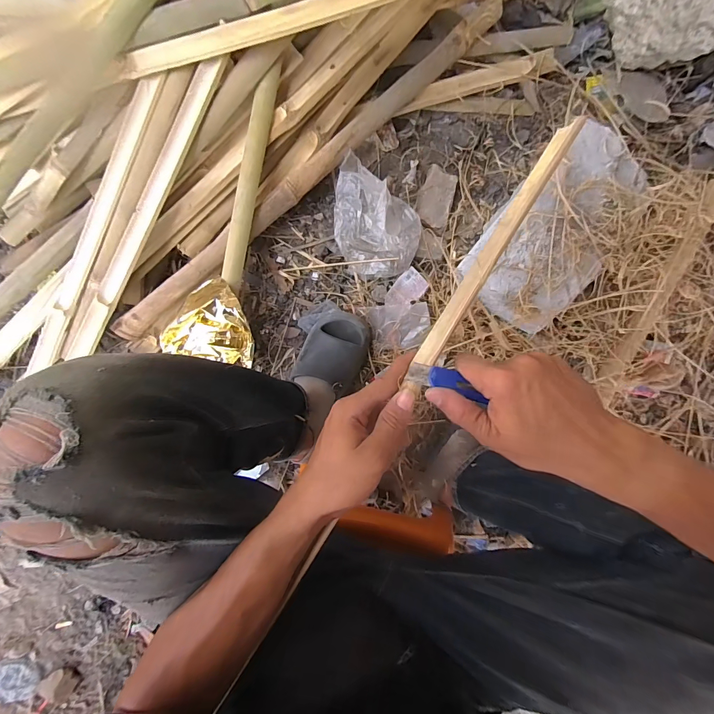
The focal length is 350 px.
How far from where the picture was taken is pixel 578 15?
2.348 feet

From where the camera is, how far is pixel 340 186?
0.653 metres

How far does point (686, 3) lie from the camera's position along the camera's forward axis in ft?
2.035

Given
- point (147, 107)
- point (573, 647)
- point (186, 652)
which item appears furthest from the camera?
point (147, 107)

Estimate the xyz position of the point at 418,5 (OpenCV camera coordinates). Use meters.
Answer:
(0.104, -0.598, 0.599)

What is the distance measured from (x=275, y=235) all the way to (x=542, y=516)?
65.8 centimetres

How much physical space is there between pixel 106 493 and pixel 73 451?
0.037m

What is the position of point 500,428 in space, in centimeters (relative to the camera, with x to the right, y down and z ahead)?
(11.2, 5.6, 27.6)

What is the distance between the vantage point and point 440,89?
26.43 inches

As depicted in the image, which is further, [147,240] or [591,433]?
[147,240]

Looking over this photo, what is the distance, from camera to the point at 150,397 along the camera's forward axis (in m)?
0.276

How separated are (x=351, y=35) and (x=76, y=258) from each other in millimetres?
606

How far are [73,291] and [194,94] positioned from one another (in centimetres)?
39.7

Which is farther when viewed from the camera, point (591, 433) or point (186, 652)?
point (186, 652)

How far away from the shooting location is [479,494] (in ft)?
1.881

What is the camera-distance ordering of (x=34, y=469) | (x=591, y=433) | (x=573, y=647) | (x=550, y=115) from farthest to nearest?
(x=550, y=115) > (x=573, y=647) > (x=591, y=433) > (x=34, y=469)

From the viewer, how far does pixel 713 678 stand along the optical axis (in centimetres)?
28.4

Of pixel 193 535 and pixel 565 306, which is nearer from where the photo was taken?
pixel 193 535

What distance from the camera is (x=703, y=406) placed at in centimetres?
71.0

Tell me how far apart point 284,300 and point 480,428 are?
0.527 metres

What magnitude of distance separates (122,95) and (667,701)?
102.1cm

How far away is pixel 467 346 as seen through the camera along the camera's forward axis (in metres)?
0.697

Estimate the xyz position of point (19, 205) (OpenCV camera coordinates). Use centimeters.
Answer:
(-60.0, -27.0, 62.7)
